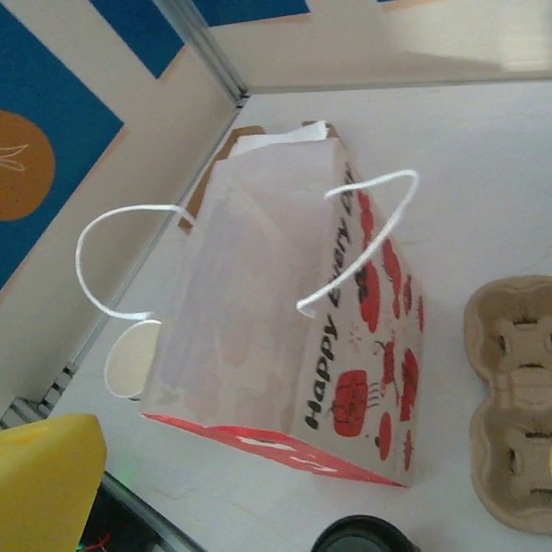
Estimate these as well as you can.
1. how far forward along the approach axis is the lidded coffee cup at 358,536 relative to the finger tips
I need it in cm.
13 centimeters
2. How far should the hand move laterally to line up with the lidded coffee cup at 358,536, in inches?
Right 1 inch
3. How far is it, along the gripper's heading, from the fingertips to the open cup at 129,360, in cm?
32 centimeters
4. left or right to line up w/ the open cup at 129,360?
Left
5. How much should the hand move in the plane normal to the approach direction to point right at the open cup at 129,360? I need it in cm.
Left 21 centimeters, then down 22 centimeters
